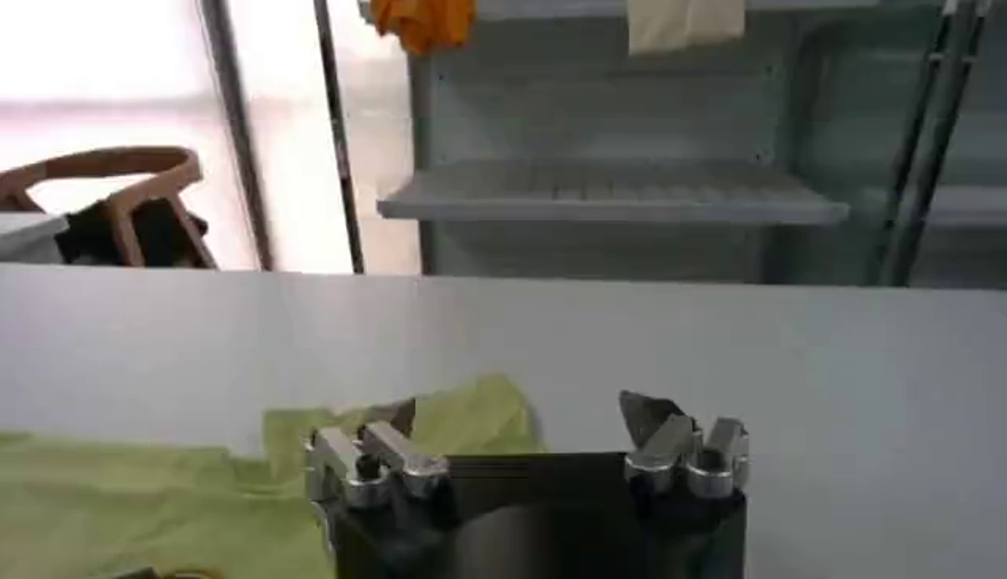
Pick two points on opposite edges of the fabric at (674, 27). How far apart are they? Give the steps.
Actual size: about 18.7 cm
Endpoints: (630, 27), (743, 27)
Apparent size = 743 - 630 = 113 px
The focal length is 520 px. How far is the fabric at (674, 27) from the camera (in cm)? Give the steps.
Distance = focal length * actual size / apparent size = 520 * 18.7 / 113 = 86.1 cm
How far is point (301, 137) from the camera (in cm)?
168.3
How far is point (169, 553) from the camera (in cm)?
23.1
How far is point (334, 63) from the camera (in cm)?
89.0
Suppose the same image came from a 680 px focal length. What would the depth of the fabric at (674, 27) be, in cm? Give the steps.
Distance = focal length * actual size / apparent size = 680 * 18.7 / 113 = 112.5 cm
